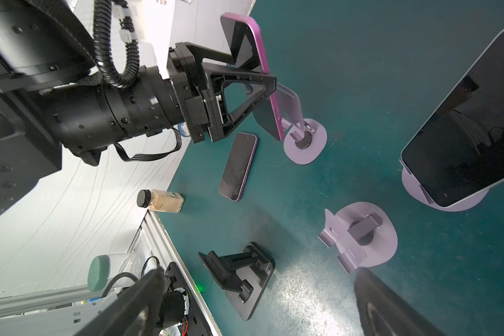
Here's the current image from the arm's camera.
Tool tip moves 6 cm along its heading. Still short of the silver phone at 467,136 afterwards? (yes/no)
yes
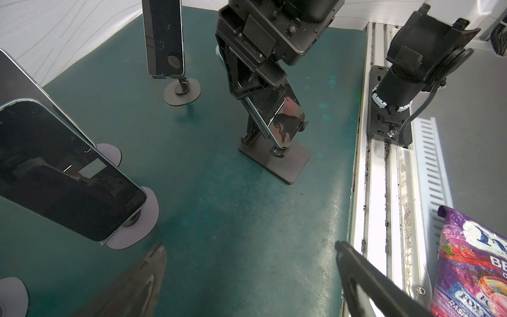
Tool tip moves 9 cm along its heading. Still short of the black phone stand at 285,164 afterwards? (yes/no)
yes
